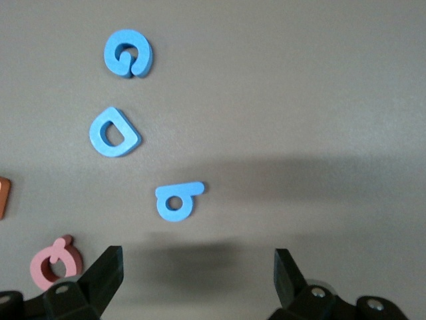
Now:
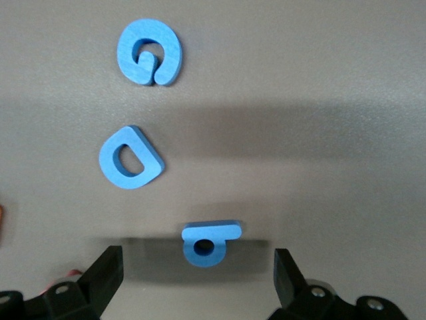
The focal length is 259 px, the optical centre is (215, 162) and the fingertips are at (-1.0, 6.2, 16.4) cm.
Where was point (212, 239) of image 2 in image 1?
[180, 195]
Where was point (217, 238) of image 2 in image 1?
[184, 194]
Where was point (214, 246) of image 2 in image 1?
[182, 202]
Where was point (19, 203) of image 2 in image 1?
[24, 174]
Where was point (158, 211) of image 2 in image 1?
[136, 175]
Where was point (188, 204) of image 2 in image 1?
[161, 168]
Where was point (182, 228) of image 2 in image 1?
[155, 187]
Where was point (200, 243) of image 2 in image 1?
[171, 200]
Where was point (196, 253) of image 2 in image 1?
[167, 208]
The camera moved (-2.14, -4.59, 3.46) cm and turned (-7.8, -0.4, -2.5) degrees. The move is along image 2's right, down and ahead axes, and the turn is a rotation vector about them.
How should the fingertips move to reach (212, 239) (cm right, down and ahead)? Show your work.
Same point in image 1: (180, 195)
Lens distortion: small
Without the rotation = (180, 195) rotated by (7.8, 0.4, 2.5) degrees = (181, 158)
Disparity in y = 158 - 239 = -81 px
Pixels from centre = 158 - 162 = -4 px
Depth = (focal length × move down - pixels from centre × move ahead) / disparity = (259 × (-4.59) - (-4) × 3.46) / (-81) = (-1188.81 - (-13.84)) / (-81) = -1174.97 / (-81) = 14.5 cm
Right of the camera = (x - centre x) × depth / focal length = (212 - 215) × 14.5 / 259 = -0.2 cm
Down from the camera = (y - centre y) × depth / focal length = (239 - 162) × 14.5 / 259 = 4.3 cm
Offset = (right, down, depth) - fingertips = (-0.2, 4.3, 14.5) - (-1.0, 6.2, 16.4) = (0.8, -1.9, -1.9) cm
Between the fingers? no
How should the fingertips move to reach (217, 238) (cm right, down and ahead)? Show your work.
Same point in image 1: (184, 194)
Lens distortion: small
Without the rotation = (184, 194) rotated by (7.8, 0.4, 2.5) degrees = (185, 157)
Disparity in y = 157 - 238 = -81 px
Pixels from centre = 157 - 162 = -5 px
Depth = (focal length × move down - pixels from centre × move ahead) / disparity = (259 × (-4.59) - (-5) × 3.46) / (-81) = (-1188.81 - (-17.3)) / (-81) = -1171.51 / (-81) = 14.5 cm
Right of the camera = (x - centre x) × depth / focal length = (217 - 215) × 14.5 / 259 = 0.1 cm
Down from the camera = (y - centre y) × depth / focal length = (238 - 162) × 14.5 / 259 = 4.3 cm
Offset = (right, down, depth) - fingertips = (0.1, 4.3, 14.5) - (-1.0, 6.2, 16.4) = (1.1, -1.9, -1.9) cm
Between the fingers? no
